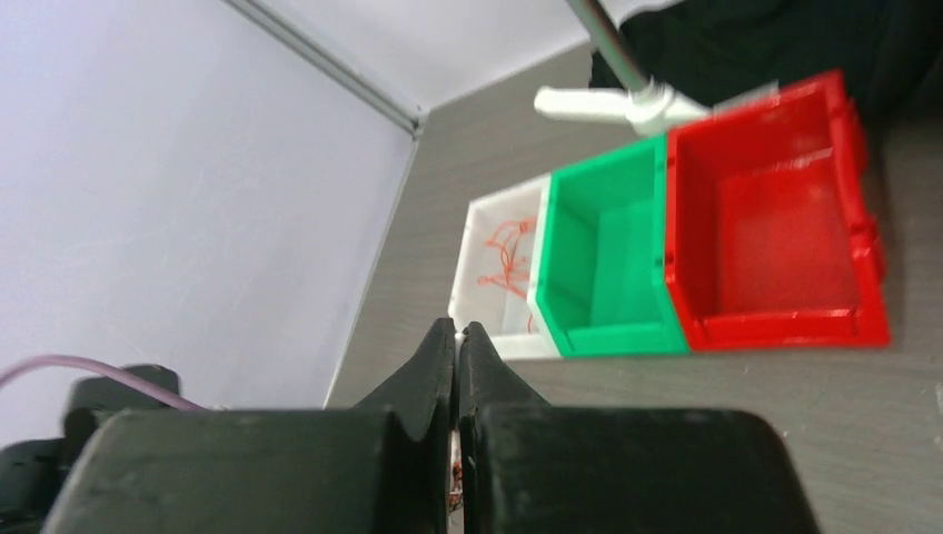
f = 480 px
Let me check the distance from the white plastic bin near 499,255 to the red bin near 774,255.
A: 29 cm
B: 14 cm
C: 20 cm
A
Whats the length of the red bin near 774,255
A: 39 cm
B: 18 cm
B
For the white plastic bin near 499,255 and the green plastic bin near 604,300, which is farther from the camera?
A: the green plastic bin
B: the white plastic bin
B
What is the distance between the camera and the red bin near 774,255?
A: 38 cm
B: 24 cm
A
